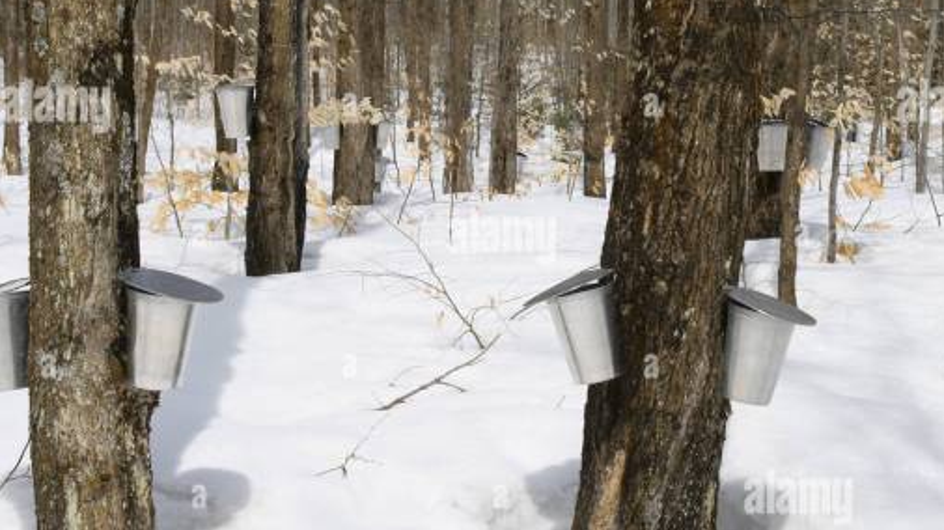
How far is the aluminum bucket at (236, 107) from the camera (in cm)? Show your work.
Edges: (234, 81), (230, 139)
Real span ≈ 33.9 cm
Span in pixels = √((234 − 230)² + (139 − 81)²) = 58 px
Focal length ≈ 1090 px
Depth = focal length × real span / span in pixels = 1090 × 33.9 / 58 = 637.1 cm
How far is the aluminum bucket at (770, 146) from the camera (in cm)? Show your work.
Edges: (774, 119), (769, 173)
Real span ≈ 27.3 cm
Span in pixels = √((774 − 769)² + (173 − 119)²) = 54 px
Depth = focal length × real span / span in pixels = 1090 × 27.3 / 54 = 551.1 cm
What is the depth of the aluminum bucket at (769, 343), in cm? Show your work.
Edges: (764, 293), (764, 406)
Real span ≈ 29.7 cm
Span in pixels = 406 − 293 = 113 px
Depth = focal length × real span / span in pixels = 1090 × 29.7 / 113 = 286.5 cm
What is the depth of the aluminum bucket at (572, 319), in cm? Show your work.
Edges: (585, 268), (585, 386)
Real span ≈ 30.3 cm
Span in pixels = 386 − 268 = 118 px
Depth = focal length × real span / span in pixels = 1090 × 30.3 / 118 = 279.9 cm
